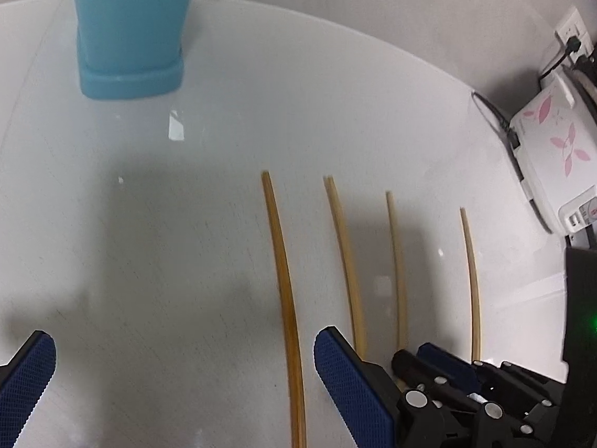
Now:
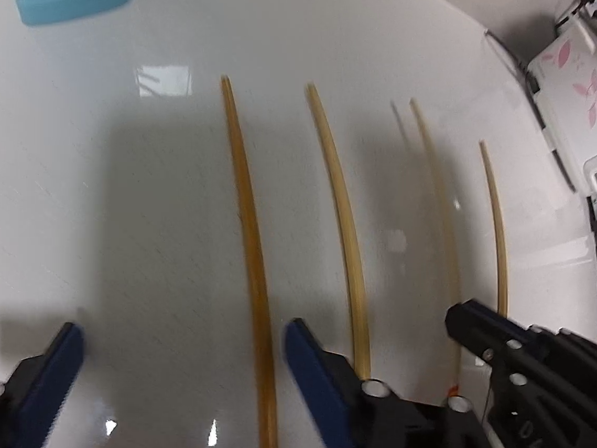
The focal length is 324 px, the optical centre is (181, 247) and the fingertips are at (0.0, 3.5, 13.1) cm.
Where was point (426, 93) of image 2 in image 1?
[416, 151]
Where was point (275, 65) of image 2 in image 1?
[298, 151]
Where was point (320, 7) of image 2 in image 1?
[332, 85]
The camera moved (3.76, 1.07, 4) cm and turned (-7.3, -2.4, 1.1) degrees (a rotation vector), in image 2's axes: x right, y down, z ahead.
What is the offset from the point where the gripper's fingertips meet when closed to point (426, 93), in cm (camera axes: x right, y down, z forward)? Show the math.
Match in image 1: (416, 151)
Lens distortion: too large to triangulate
Depth ~ 17.3 cm
Right of the camera ~ 18.8 cm
Down from the camera ~ -11.8 cm
Offset = (right, down, depth) - fingertips = (18.8, -11.8, 17.3) - (0.0, 3.5, 13.1) = (18.8, -15.3, 4.2) cm
Would closing now pinch that exact spot? no
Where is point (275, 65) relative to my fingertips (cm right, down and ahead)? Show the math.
Match in image 1: (298, 151)
Lens distortion: noticeable, but triangulation still works here
Corrected for the turn = (298, 151) rotated by (7.3, 2.4, -1.1) degrees = (317, 99)
Disparity in x = 317 - 275 = 42 px
Pixels from centre = 317 - 181 = 136 px
Depth = (focal length * move right - pixels from centre * move ahead) / disparity = (324 * 3.76 - 136 * 4) / 42 = (1218.24 - 544) / 42 = 674.24 / 42 = 16.1 cm
Right of the camera ~ 5.5 cm
Down from the camera ~ -10.5 cm
Offset = (right, down, depth) - fingertips = (5.5, -10.5, 16.1) - (0.0, 3.5, 13.1) = (5.5, -14.0, 3.0) cm
Would closing now pinch that exact spot? no
